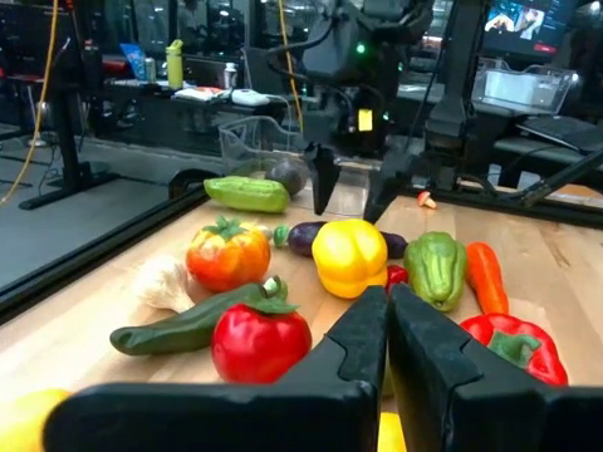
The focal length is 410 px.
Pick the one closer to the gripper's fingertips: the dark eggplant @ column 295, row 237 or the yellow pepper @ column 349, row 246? The yellow pepper
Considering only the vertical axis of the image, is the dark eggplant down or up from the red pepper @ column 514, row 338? Up
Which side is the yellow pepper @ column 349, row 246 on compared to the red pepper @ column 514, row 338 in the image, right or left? Left
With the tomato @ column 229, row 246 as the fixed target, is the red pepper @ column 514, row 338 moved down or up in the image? Up
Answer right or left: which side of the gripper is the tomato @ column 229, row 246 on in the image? Left
